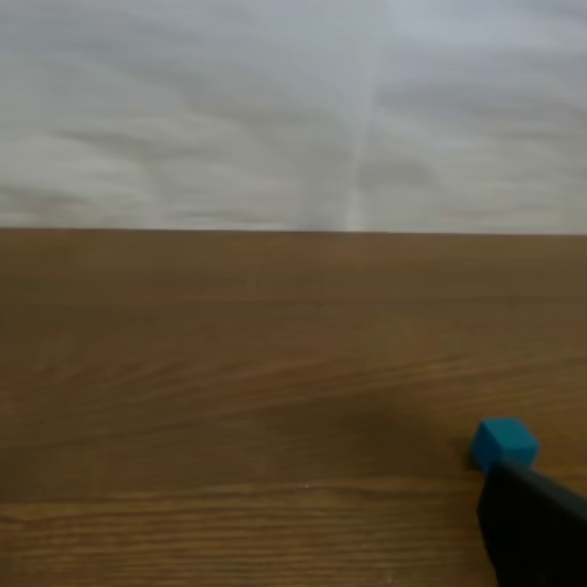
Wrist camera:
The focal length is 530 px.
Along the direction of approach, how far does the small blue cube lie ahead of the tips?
0.190 metres
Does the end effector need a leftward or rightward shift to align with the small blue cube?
right
